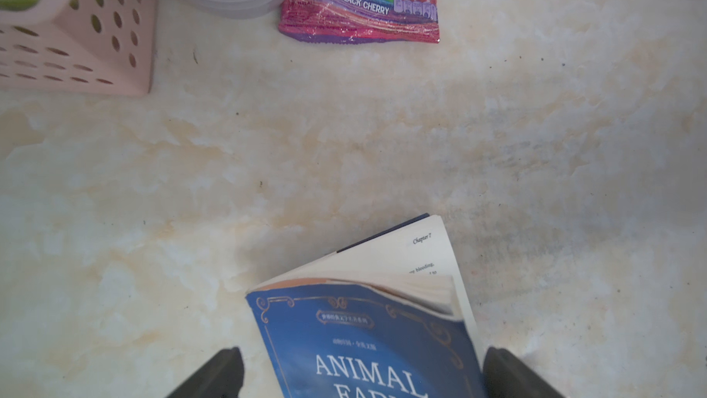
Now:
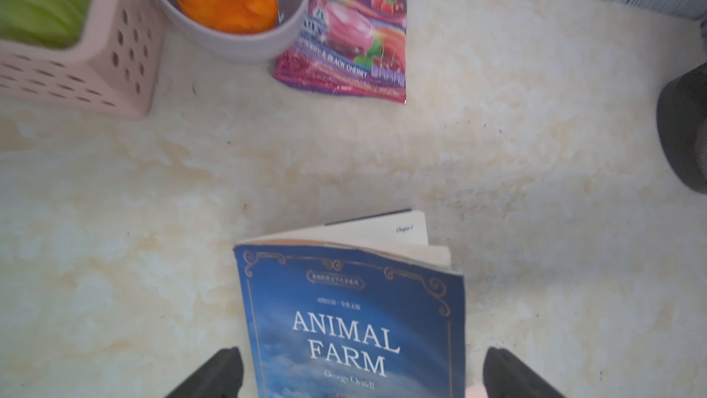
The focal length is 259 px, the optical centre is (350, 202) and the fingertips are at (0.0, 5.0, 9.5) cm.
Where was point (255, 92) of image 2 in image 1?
[261, 53]
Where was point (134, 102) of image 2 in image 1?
[131, 78]
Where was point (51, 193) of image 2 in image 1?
[66, 186]
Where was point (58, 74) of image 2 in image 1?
[39, 48]
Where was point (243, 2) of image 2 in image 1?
out of view
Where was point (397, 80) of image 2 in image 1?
[426, 13]
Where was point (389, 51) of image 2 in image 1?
out of view
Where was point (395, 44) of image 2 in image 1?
out of view
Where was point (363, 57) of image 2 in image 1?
out of view
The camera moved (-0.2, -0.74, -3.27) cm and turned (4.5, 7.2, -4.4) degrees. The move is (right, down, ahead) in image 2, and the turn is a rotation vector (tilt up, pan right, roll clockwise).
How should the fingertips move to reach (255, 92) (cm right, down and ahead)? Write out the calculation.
Same point in image 1: (261, 53)
Lens distortion: small
With the camera's turn undone = (261, 53) rotated by (-4.5, -7.2, 4.4) degrees = (239, 65)
Disparity in y = 65 - 92 = -27 px
Pixels from centre = 65 - 202 = -137 px
Depth = (focal length * move down - pixels from centre * move ahead) / disparity = (259 * (-0.74) - (-137) * (-3.27)) / (-27) = (-191.66 - 447.99) / (-27) = -639.65 / (-27) = 23.7 cm
Right of the camera ~ -8.8 cm
Down from the camera ~ -9.4 cm
Offset = (right, down, depth) - fingertips = (-8.8, -9.4, 23.7) - (0.0, 5.0, 9.5) = (-8.8, -14.4, 14.2) cm
Is that point where the fingertips would close? no
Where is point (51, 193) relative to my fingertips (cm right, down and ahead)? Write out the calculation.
Same point in image 1: (66, 186)
Lens distortion: small
With the camera's turn undone = (66, 186) rotated by (-4.5, -7.2, 4.4) degrees = (-14, 179)
Disparity in x = -14 - 51 = -65 px
Pixels from centre = -14 - 350 = -364 px
Depth = (focal length * move right - pixels from centre * move ahead) / disparity = (259 * (-0.2) - (-364) * (-3.27)) / (-65) = (-51.8 - 1190.28) / (-65) = -1242.08 / (-65) = 19.1 cm
Right of the camera = (x - centre x) * depth / focal length = (51 - 350) * 19.1 / 259 = -22.0 cm
Down from the camera = (y - centre y) * depth / focal length = (193 - 202) * 19.1 / 259 = -0.7 cm
Offset = (right, down, depth) - fingertips = (-22.0, -0.7, 19.1) - (0.0, 5.0, 9.5) = (-22.0, -5.7, 9.6) cm
Is that point where the fingertips would close? no
